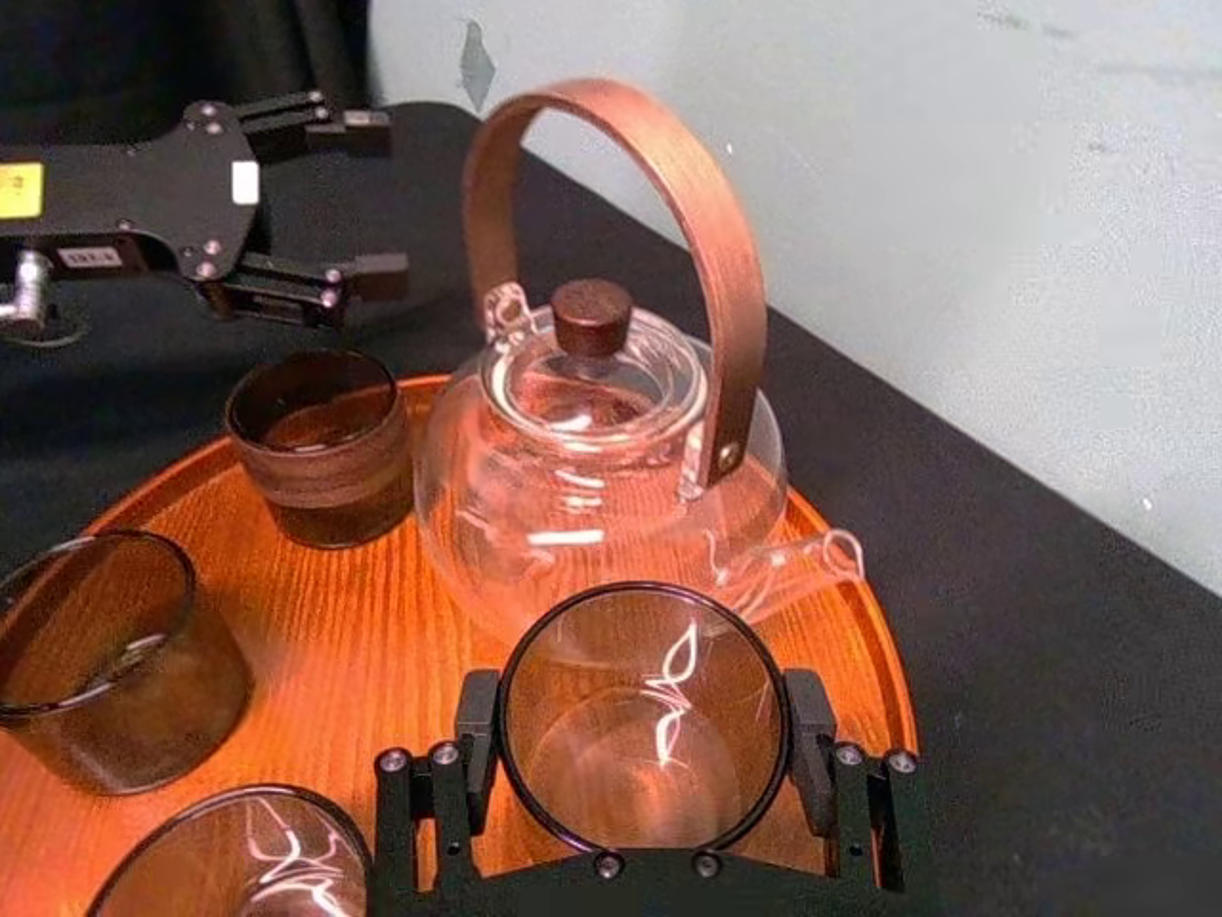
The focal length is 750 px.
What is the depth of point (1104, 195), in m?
0.296
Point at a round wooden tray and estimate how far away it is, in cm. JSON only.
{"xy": [358, 644], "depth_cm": 28.9}
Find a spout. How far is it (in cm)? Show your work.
Position in the image: (766, 577)
Edge pixels: (778, 546), (798, 598)
Apparent span = √((798 - 778)² + (598 - 546)²) = 56 px
True span ≈ 1.7 cm
Depth = focal length × true span / apparent span = 750 × 1.7 / 56 = 22.8 cm
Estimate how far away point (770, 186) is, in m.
0.443
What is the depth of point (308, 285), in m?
0.272
